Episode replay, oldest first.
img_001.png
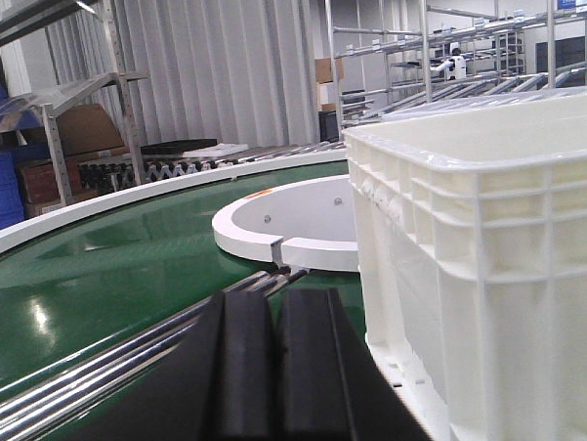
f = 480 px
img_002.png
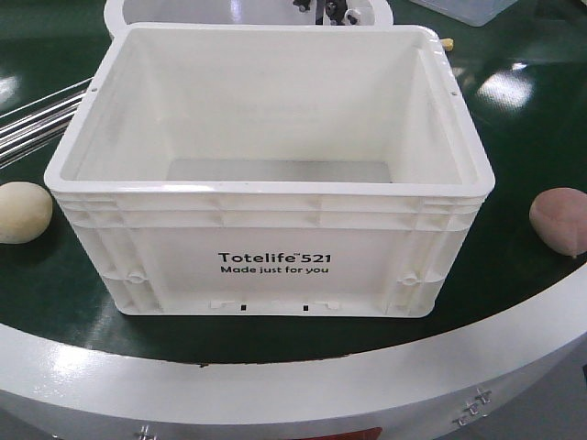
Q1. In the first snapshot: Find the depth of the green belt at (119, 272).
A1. Depth: 33.0 inches.

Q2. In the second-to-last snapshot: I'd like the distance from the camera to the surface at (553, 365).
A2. Looks like 9.8 inches.

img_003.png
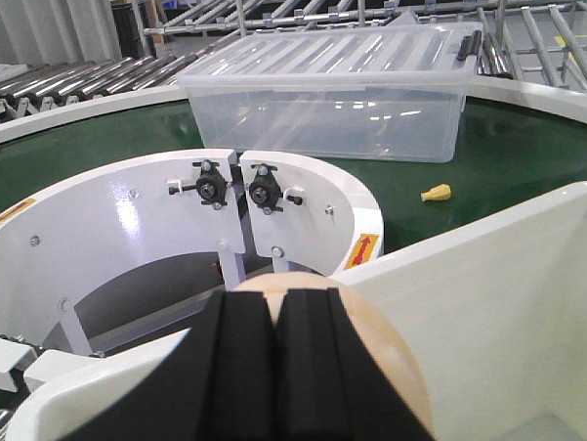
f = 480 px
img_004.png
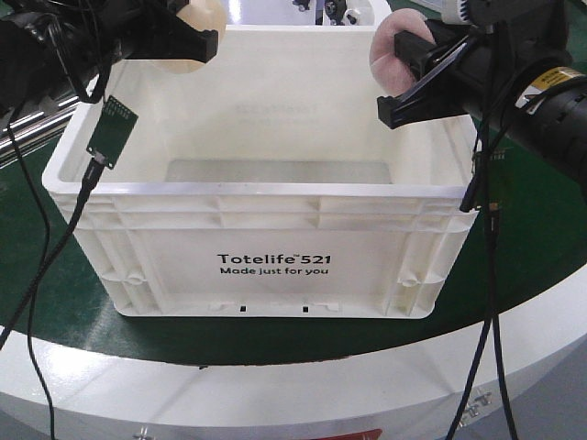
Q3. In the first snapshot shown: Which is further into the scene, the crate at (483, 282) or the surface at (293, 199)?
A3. My answer is the surface at (293, 199).

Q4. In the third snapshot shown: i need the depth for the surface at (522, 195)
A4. I'd say 30.6 inches.

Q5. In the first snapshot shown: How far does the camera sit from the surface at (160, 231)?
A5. I'd say 42.9 inches.

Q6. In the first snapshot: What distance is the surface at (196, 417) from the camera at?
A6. I'd say 2.8 inches.

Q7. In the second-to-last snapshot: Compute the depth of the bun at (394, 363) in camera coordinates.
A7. Roughly 6.5 inches.

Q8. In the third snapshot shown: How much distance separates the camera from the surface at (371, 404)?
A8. I'd say 3.2 inches.

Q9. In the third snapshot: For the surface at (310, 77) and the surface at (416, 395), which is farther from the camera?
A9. The surface at (310, 77) is more distant.

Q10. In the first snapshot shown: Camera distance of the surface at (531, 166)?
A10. It's about 8.2 inches away.

